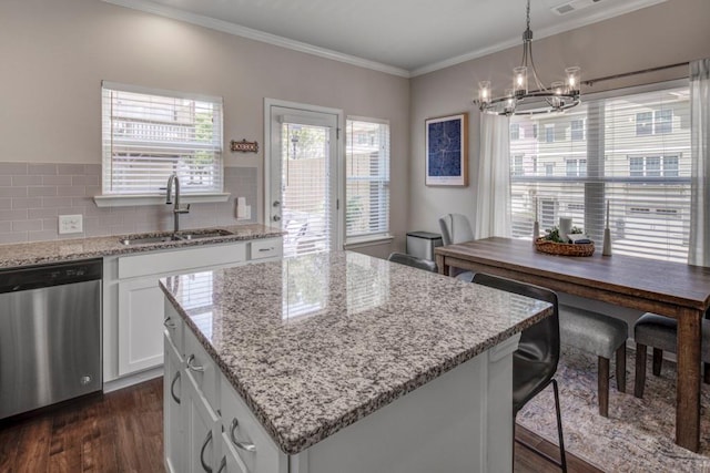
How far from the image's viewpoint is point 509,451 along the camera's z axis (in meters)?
1.26

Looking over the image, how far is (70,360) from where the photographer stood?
7.72 feet

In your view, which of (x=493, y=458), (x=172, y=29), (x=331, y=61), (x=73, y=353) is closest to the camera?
(x=493, y=458)

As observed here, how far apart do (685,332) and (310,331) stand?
1921 millimetres

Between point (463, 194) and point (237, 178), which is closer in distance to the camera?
point (237, 178)

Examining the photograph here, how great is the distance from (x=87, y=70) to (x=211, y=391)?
2786mm

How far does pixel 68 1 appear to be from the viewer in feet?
8.94

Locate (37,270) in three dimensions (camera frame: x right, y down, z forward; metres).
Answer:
(-1.76, 0.19, 2.20)

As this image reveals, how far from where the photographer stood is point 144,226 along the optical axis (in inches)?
123

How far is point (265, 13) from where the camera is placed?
324cm

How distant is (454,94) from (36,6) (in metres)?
3.68

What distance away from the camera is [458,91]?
4.38 meters

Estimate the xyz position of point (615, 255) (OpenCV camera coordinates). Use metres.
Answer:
(1.97, 0.14, 3.01)

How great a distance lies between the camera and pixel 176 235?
125 inches

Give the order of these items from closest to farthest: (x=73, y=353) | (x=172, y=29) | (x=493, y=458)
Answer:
(x=493, y=458), (x=73, y=353), (x=172, y=29)

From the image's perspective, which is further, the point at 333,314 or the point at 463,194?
the point at 463,194

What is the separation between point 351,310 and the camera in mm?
1295

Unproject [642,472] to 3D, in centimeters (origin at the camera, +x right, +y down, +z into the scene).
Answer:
(132, 109, 183)

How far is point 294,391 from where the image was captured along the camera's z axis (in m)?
0.80

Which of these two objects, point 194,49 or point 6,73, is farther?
point 194,49

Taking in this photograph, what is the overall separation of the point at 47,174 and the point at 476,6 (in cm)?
338

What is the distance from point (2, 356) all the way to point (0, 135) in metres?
1.40

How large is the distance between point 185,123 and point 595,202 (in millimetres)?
3523
